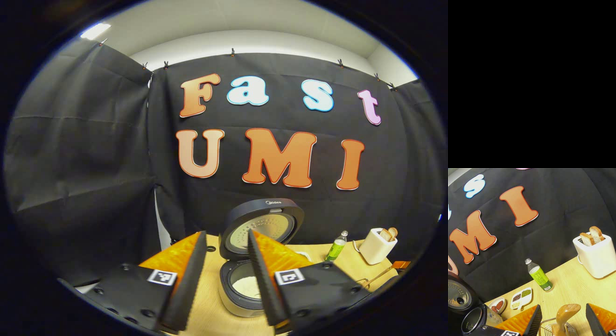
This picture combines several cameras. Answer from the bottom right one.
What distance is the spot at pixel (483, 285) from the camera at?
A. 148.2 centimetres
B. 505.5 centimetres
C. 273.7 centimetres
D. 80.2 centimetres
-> D. 80.2 centimetres
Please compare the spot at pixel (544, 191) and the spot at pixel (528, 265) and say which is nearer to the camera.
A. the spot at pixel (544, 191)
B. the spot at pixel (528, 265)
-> B. the spot at pixel (528, 265)
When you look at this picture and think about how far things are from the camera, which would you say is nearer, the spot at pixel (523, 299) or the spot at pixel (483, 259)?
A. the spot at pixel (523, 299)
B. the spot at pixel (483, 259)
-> A. the spot at pixel (523, 299)
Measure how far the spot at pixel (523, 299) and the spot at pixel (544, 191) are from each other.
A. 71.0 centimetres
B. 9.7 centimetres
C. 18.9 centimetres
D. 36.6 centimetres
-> A. 71.0 centimetres
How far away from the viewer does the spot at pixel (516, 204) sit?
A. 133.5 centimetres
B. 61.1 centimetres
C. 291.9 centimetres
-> B. 61.1 centimetres
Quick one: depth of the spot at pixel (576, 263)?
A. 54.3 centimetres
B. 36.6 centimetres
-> A. 54.3 centimetres
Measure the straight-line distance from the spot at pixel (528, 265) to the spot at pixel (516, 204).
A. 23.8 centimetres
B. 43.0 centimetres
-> B. 43.0 centimetres
